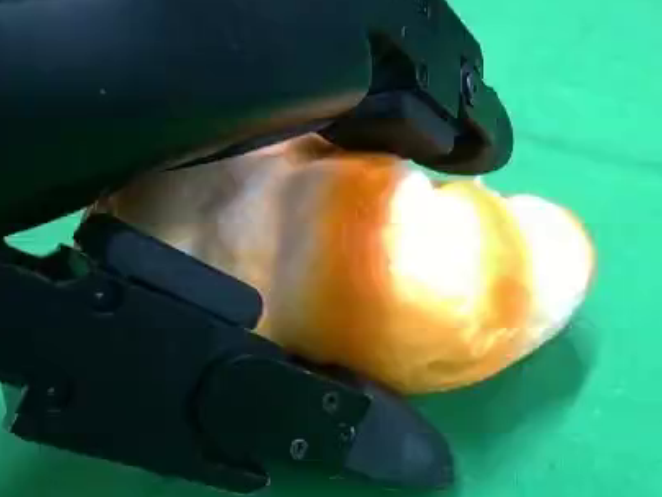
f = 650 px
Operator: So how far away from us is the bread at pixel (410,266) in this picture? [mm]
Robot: 106
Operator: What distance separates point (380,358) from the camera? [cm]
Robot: 10.8
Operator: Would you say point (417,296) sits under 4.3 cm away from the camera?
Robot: Nope
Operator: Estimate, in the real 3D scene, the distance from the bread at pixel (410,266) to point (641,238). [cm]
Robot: 11.2
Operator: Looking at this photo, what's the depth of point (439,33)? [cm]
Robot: 12.7
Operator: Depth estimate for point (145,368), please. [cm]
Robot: 8.4
